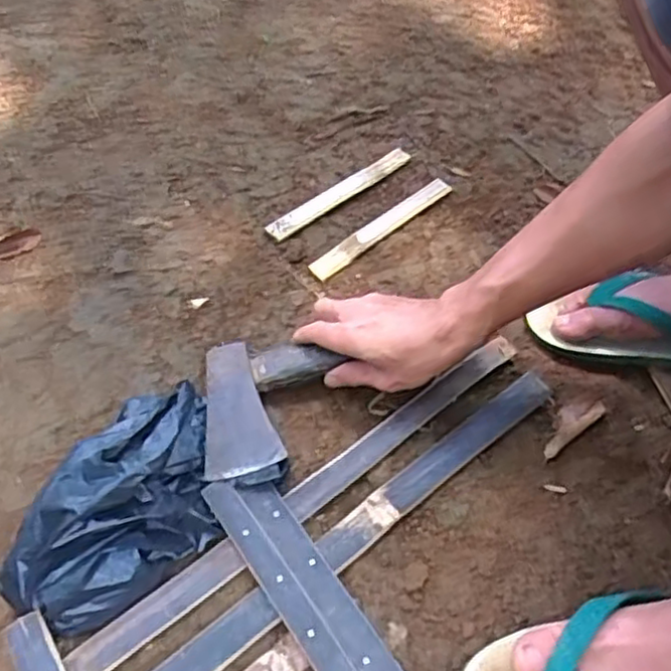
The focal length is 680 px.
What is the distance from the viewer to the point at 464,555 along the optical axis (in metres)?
0.565

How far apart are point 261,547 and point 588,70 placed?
29.62 inches

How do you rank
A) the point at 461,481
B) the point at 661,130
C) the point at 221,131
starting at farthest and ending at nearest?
the point at 221,131 > the point at 461,481 > the point at 661,130

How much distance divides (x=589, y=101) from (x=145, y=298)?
2.060 feet

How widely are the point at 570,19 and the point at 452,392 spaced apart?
2.135ft

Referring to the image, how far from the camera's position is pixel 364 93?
34.92 inches

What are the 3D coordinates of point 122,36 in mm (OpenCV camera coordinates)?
(-305, -427, 942)

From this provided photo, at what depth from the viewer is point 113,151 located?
0.809 metres

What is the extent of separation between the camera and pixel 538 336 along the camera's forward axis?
0.668m

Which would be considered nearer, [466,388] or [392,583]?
[392,583]

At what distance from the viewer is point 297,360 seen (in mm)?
612

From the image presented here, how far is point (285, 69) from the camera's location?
0.895 meters

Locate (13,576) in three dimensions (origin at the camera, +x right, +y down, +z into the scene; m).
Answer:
(-0.229, 0.170, 0.512)

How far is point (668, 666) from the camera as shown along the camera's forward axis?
46.4cm

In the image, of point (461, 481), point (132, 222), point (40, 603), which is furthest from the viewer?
point (132, 222)

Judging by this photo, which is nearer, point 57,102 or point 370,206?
point 370,206

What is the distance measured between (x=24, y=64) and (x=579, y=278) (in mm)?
788

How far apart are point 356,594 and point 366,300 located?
0.752 feet

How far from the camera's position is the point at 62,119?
84.0 centimetres

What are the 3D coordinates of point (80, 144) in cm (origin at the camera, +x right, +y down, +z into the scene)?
(-31.0, -23.3, 81.7)

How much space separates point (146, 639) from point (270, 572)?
9.8cm

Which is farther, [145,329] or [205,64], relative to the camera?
[205,64]

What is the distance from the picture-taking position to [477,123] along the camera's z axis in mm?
852
